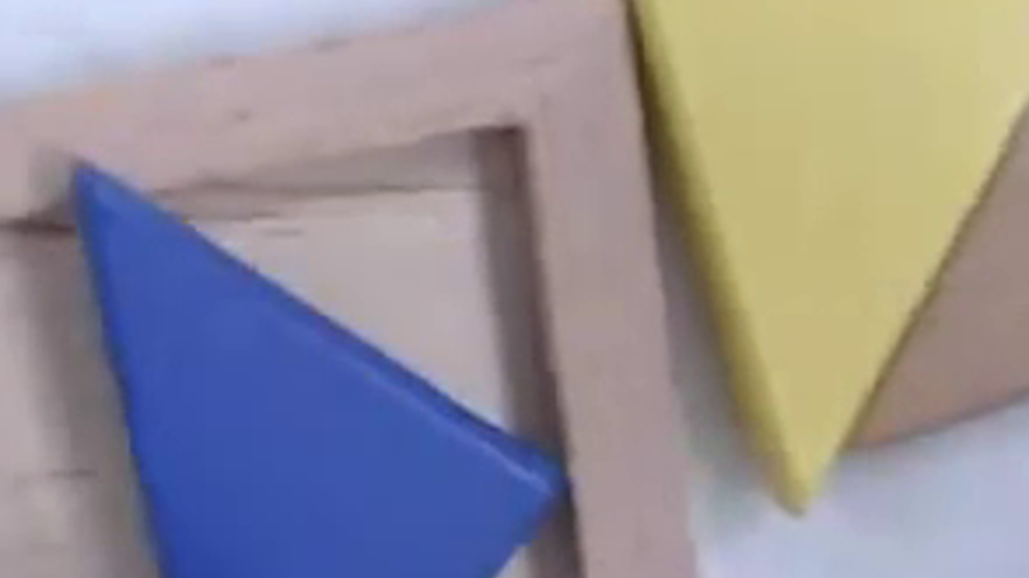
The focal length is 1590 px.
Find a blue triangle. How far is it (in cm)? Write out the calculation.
Position in the image: (337, 506)
Edge pixels: (162, 575), (326, 319)
Size in pixels = √((326 - 162)² + (575 - 319)²) = 304 px
Physical size ≈ 2.5 cm
Depth = focal length · physical size / size in pixels = 1590 · 2.5 / 304 = 13.1 cm
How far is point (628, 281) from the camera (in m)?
0.124
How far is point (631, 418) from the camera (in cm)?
12.6
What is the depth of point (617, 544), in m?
0.129
